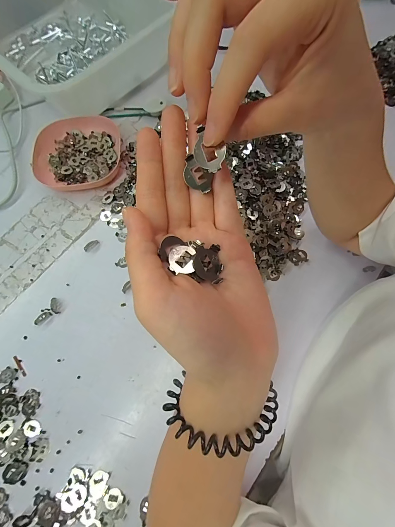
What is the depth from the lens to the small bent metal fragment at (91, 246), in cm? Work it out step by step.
Edges: (83, 249), (100, 242)
True size across the view ≈ 2.5 cm
Size in the image = √((100 − 83)² + (249 − 242)²) = 18 px
Focal length ≈ 250 px
Depth = focal length × true size ÷ size in the image = 250 × 2.5 ÷ 18 = 34.7 cm
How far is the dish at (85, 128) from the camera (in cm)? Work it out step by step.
Edges: (32, 154), (120, 153)
True size across the view ≈ 14.3 cm
Size in the image = √((120 − 32)² + (154 − 153)²) = 88 px
Depth = focal length × true size ÷ size in the image = 250 × 14.3 ÷ 88 = 40.6 cm
